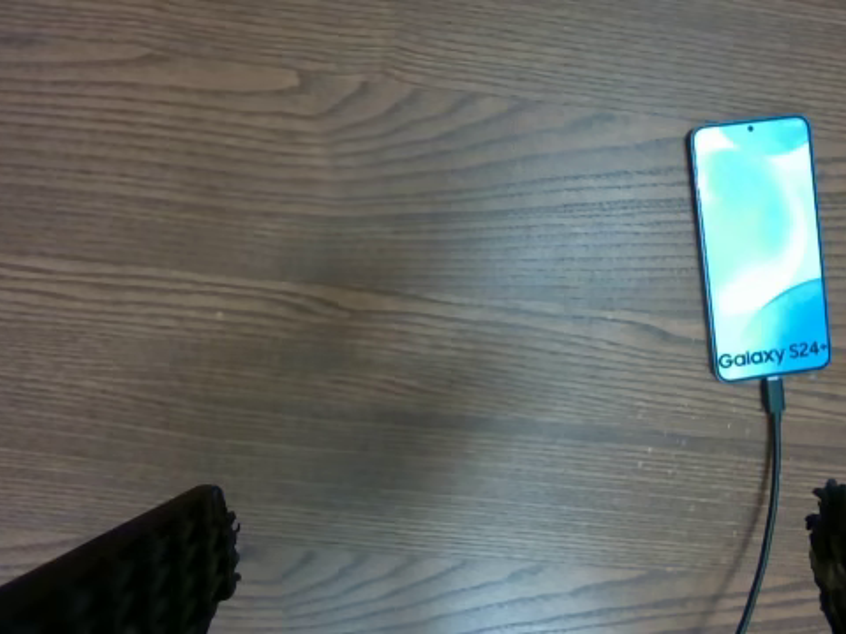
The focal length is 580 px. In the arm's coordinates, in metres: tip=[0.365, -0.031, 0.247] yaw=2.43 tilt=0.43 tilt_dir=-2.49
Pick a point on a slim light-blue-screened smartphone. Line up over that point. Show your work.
Slim light-blue-screened smartphone: at (751, 155)
Going straight down, the gripper lands at: (467, 357)
Offset right in the picture ≈ 0.170 m
Offset up in the picture ≈ 0.123 m
Picture right, in the arm's axes = (cos(yaw), sin(yaw)) = (cos(2.43), sin(2.43)) = (-0.757, 0.653)
Picture up, in the arm's axes = (-sin(yaw), cos(yaw)) = (-0.653, -0.757)
Move = offset right * picture right + offset up * picture up = 0.170 * (-0.757, 0.653) + 0.123 * (-0.653, -0.757) = (-0.209, 0.018) m
Target = tip + move = (0.365, -0.031) + (-0.209, 0.018) = (0.156, -0.013) m
Length of the move = sqrt((-0.209)^2 + 0.018^2) = 0.210 m
Lined up to begin with (within 0.02 m)? 0.210 >= 0.02, so no
